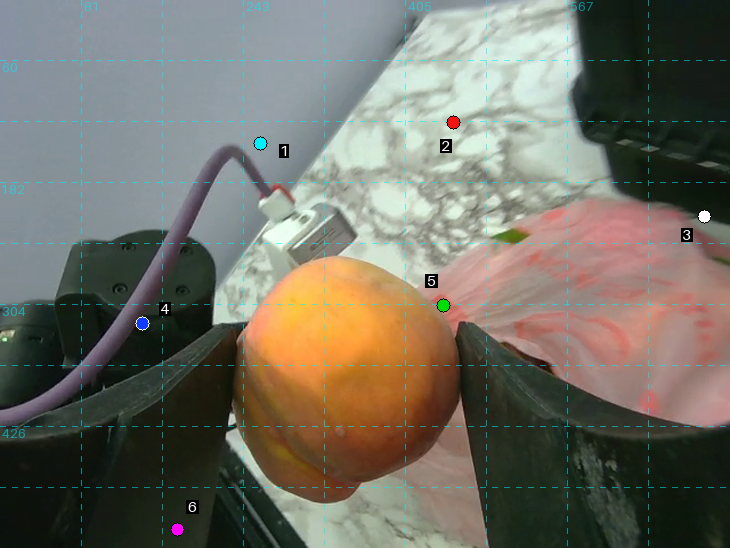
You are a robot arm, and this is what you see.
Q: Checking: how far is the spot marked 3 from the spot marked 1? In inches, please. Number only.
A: 22.9
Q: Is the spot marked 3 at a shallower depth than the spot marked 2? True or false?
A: True
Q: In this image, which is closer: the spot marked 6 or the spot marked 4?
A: spot marked 6
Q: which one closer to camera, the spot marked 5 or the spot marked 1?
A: spot marked 5
